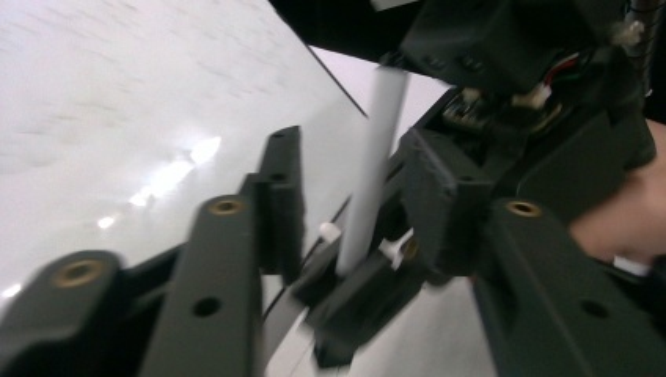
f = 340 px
> Find the depth of the glossy whiteboard at (x=118, y=118).
A. 185 millimeters
B. 451 millimeters
C. 289 millimeters
A
> How far off is the glossy whiteboard at (x=118, y=118) from the slim white marker at (x=376, y=165)?
A. 152 millimeters
B. 102 millimeters
A
> depth from camera for the slim white marker at (x=376, y=165)
A. 115 millimeters
B. 68 millimeters
A
> distance camera pixel (x=201, y=102)
A. 40 millimeters
B. 215 millimeters
C. 123 millimeters
D. 70 millimeters
B
> How much distance lies between pixel (x=46, y=140) and pixel (x=101, y=204), point to point?
A. 18 millimeters
B. 183 millimeters
C. 39 millimeters
D. 85 millimeters
C
> Camera-to-pixel (x=101, y=204) range?
A. 269 millimeters
B. 169 millimeters
C. 106 millimeters
B
> How much distance separates the camera from pixel (x=308, y=104)?
A. 267 millimeters
B. 133 millimeters
A
> Can you tell me which is farther away, pixel (x=511, y=351) or pixel (x=46, y=140)?
A. pixel (x=46, y=140)
B. pixel (x=511, y=351)
A
